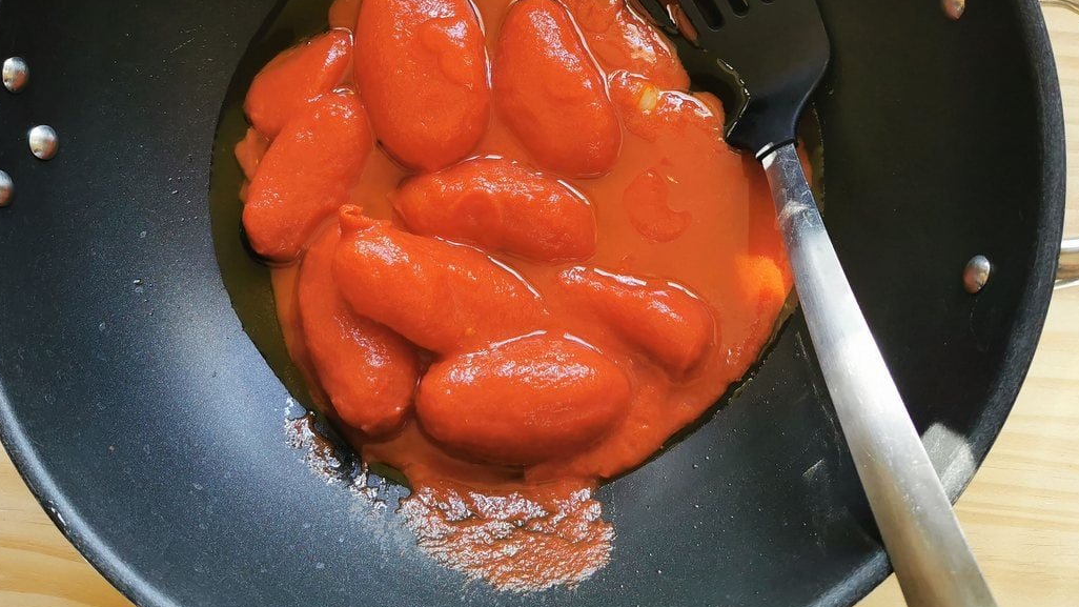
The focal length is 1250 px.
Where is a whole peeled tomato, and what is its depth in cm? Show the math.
Position in the image: (430, 286)
Edges: (337, 250), (538, 326)
Apparent size = √((538 − 337)² + (326 − 250)²) = 215 px
Physical size ≈ 6.3 cm
Depth = focal length × physical size ÷ apparent size = 1250 × 6.3 ÷ 215 = 36.6 cm
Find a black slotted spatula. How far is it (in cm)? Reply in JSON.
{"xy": [777, 66], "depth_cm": 38.6}
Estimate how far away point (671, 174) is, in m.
0.389
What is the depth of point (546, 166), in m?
0.389
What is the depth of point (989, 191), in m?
0.352
